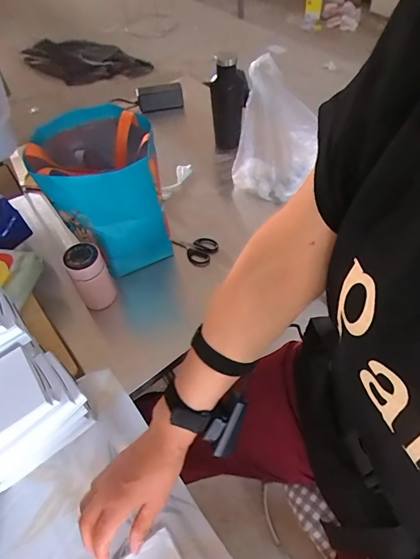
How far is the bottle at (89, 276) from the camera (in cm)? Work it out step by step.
Endpoints: (75, 244), (107, 307)
True size ≈ 12.9 cm
Size in the image = √((107 − 75)² + (307 − 244)²) = 71 px
Focal length ≈ 380 px
Distance from the camera = focal length × true size / size in the image = 380 × 12.9 / 71 = 69.0 cm
